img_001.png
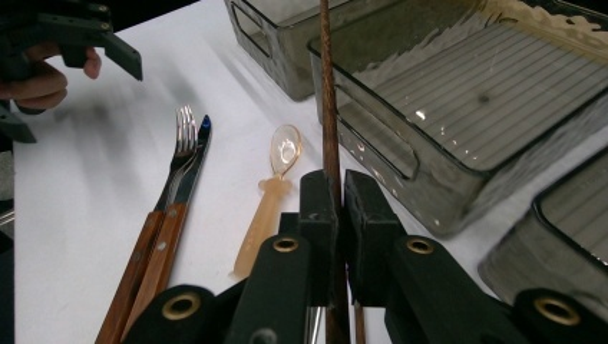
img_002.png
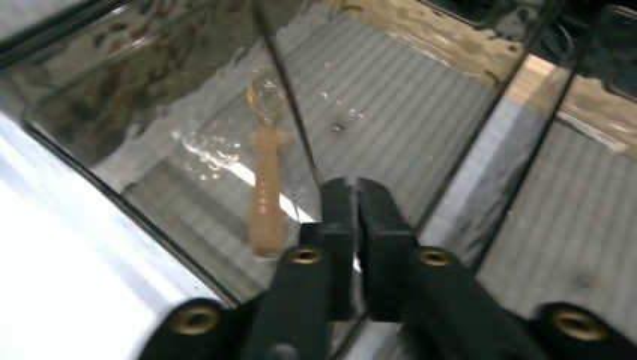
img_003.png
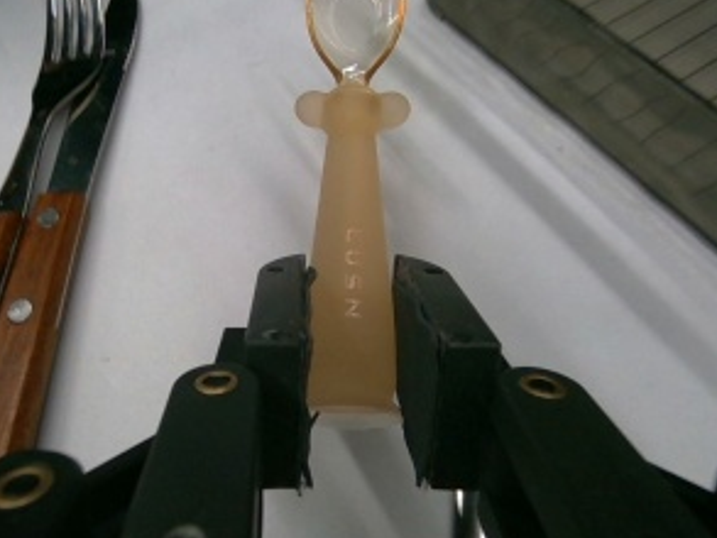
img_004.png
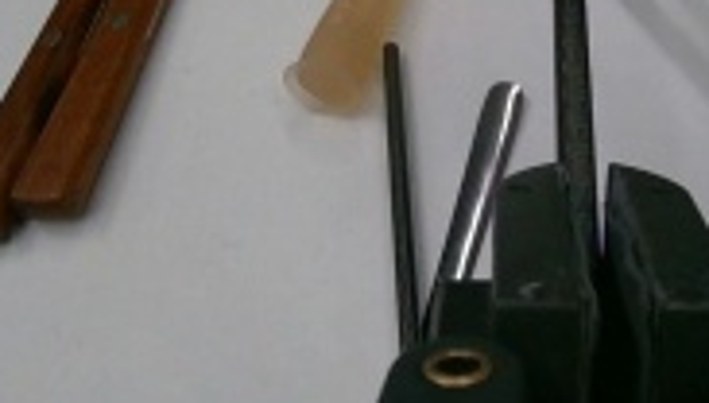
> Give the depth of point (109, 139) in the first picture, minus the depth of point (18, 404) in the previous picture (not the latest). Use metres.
0.202 meters
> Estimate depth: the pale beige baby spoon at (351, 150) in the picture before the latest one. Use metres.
0.105 meters
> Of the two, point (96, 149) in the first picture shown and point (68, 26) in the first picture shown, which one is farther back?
Point (96, 149) in the first picture shown
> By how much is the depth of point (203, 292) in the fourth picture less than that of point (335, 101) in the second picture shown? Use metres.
0.037 meters
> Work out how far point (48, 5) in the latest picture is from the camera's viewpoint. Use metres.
0.274 meters
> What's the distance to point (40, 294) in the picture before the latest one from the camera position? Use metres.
0.121 meters
